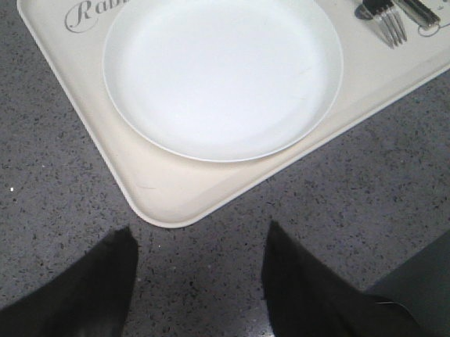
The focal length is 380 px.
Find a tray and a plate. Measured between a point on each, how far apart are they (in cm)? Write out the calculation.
Tray: pixel (172, 191), depth: about 27.6 cm
Plate: pixel (217, 80), depth: about 31.1 cm
Difference across the image: about 9.5 cm
Depth difference = 31.1 - 27.6 = 3.5 cm
Total distance = sqrt(difference across the image^2 + depth difference^2) = sqrt(9.5^2 + 3.5^2) = 10.1 cm
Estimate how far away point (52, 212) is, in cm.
27.2
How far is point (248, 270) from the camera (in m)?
0.254
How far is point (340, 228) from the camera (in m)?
0.264
